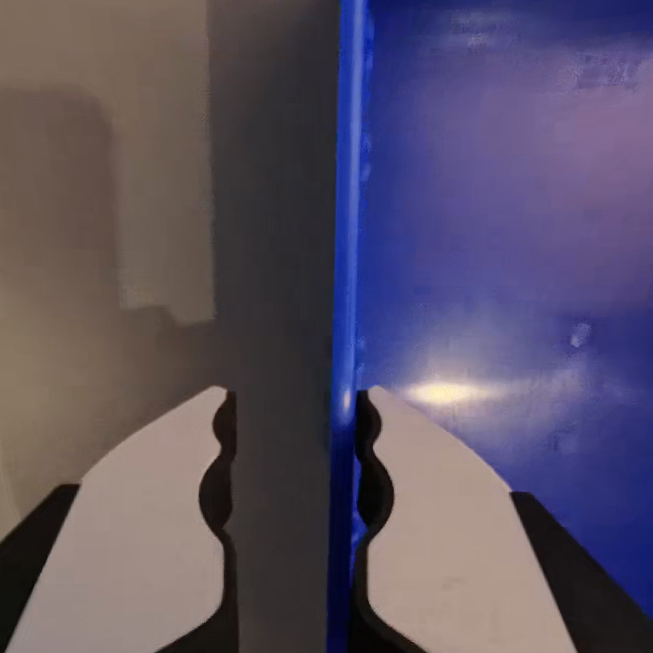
How far off is the surface at (25,530) from the surface at (283,74)?
17.9 cm
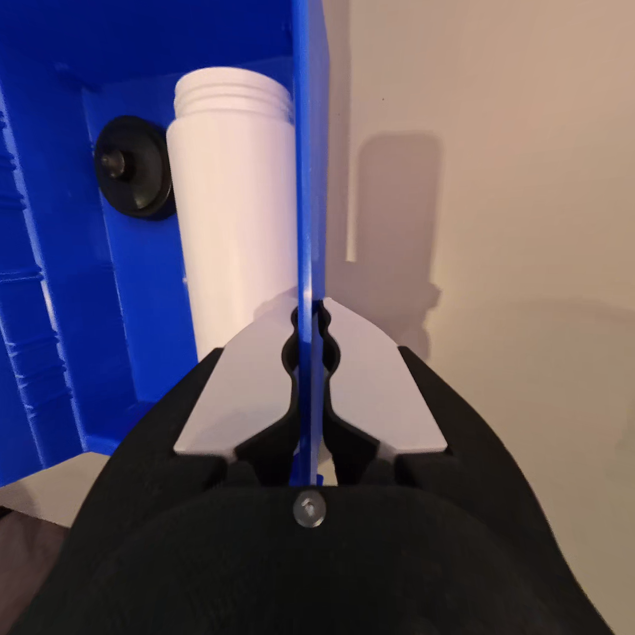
How far off is the surface at (110,306) from the surface at (356,69)?
25.5 cm
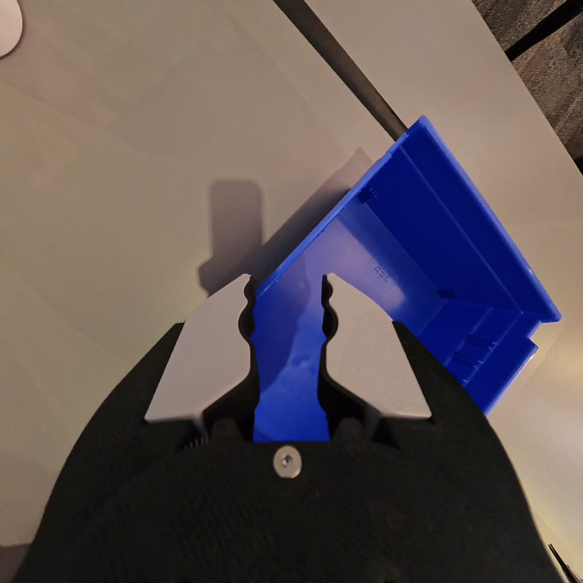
How far off is the surface at (212,334) from the surface at (447,28)?
40.9 cm
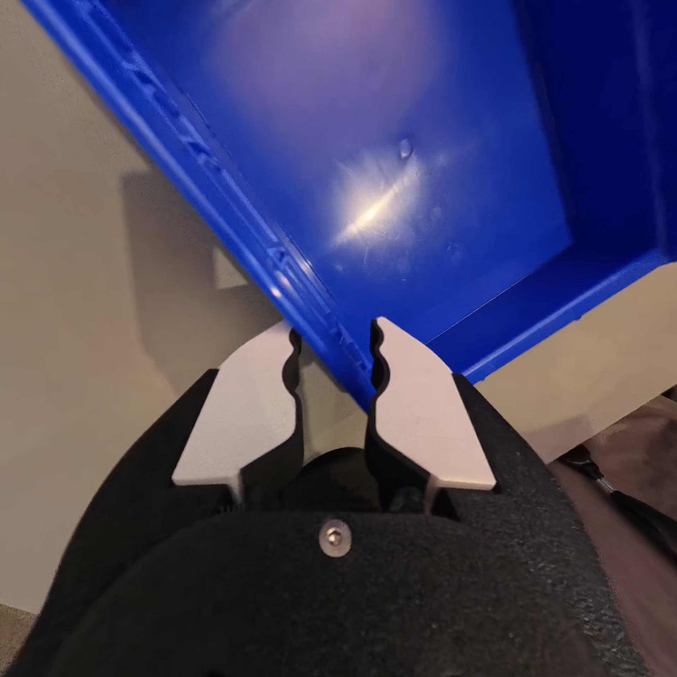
How far off is the surface at (538,244) from the surface at (657,412)?
35.7 cm
